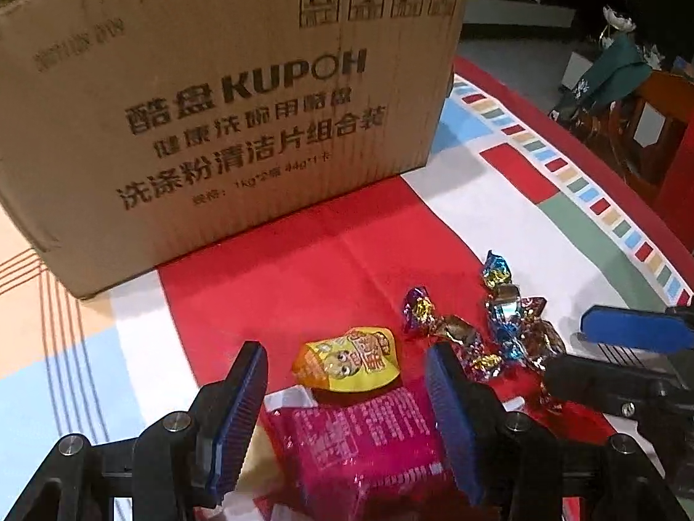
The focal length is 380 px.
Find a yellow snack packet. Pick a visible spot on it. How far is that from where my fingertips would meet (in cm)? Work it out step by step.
Where the fingertips would meet: pixel (345, 352), depth ≈ 13.1 cm
Yellow snack packet: pixel (356, 361), depth ≈ 14.6 cm
Ahead = object depth - fingertip depth = 14.6 - 13.1 = 1.5 cm
Right of the fingertips ≈ 0.4 cm
Down from the fingertips ≈ 0.8 cm
Distance = √(ahead² + right² + down²) = √(1.5² + 0.4² + 0.8²) = 1.7 cm
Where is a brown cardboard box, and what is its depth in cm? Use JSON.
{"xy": [151, 100], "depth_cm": 11.7}
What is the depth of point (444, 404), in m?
0.096
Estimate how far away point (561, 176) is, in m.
0.258
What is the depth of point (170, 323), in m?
0.169
